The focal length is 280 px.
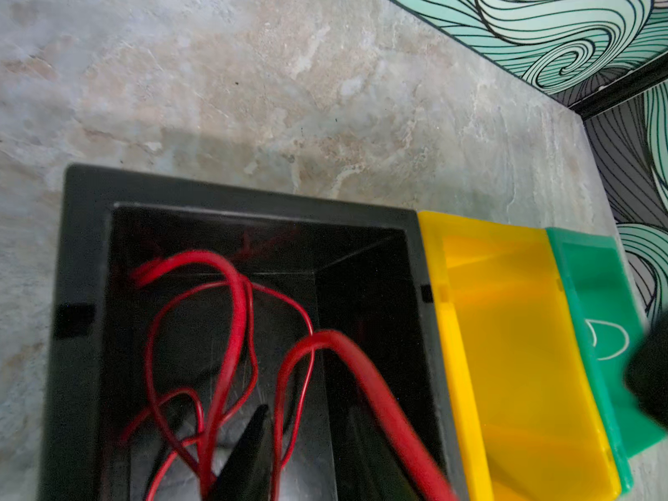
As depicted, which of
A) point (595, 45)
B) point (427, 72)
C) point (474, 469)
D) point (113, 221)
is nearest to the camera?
point (113, 221)

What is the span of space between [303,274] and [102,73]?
14.9cm

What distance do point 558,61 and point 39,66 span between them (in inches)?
27.11

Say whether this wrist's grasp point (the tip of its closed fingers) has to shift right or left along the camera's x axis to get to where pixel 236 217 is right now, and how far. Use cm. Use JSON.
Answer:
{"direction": "left", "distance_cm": 2.0}

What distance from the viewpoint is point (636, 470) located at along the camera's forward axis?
1.191ft

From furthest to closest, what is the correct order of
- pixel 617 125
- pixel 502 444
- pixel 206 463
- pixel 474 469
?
1. pixel 617 125
2. pixel 502 444
3. pixel 474 469
4. pixel 206 463

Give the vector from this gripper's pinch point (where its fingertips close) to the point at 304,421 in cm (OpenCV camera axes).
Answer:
(-0.7, 3.5, 6.0)

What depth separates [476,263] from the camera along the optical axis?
0.22 m

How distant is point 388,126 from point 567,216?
0.34m

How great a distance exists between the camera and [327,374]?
0.536 feet

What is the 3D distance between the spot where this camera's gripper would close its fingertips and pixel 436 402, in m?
0.05

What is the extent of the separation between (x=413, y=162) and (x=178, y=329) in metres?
0.23

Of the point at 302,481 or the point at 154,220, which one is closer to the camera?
the point at 154,220

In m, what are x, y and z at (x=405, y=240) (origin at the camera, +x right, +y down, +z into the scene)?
(0.029, -0.004, 0.120)

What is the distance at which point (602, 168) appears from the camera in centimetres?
61.9

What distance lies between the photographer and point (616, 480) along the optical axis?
16.3 cm

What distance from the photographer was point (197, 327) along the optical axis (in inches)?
5.25

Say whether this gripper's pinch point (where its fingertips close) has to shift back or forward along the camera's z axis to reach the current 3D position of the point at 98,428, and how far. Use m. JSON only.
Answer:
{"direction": "back", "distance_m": 0.039}

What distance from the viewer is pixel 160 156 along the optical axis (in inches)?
5.76

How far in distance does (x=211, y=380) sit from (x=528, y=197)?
0.42 meters

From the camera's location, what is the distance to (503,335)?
204 mm

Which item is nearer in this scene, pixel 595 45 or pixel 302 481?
pixel 302 481

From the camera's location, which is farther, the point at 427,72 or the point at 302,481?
the point at 427,72

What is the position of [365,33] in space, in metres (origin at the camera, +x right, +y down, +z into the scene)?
(0.028, -0.194, 0.279)

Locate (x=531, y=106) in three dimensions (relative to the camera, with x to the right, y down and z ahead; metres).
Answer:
(0.301, -0.206, 0.470)

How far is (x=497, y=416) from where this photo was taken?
0.20 metres

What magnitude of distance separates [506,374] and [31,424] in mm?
257
